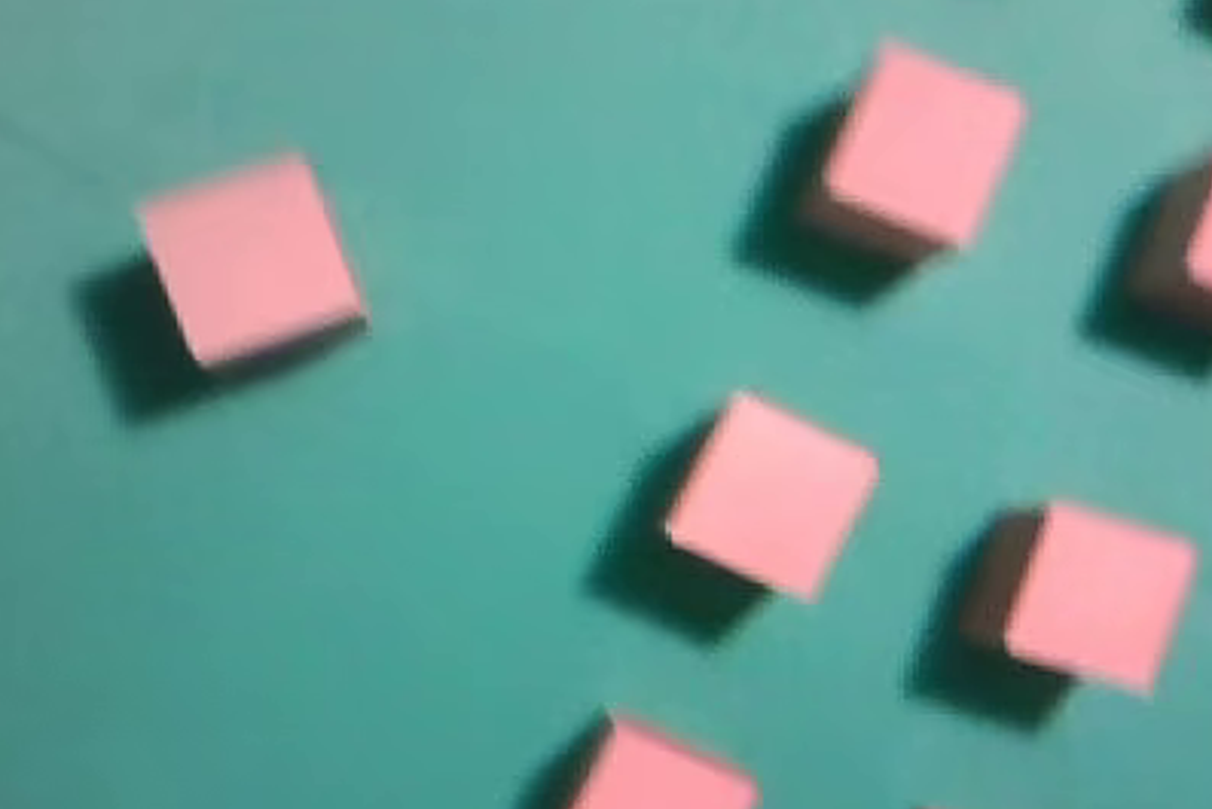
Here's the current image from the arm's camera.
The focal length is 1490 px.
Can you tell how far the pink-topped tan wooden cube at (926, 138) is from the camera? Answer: approximately 12.3 inches
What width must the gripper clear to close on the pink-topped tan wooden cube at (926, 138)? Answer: approximately 1.4 inches
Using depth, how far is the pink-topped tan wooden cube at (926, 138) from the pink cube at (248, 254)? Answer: approximately 5.5 inches
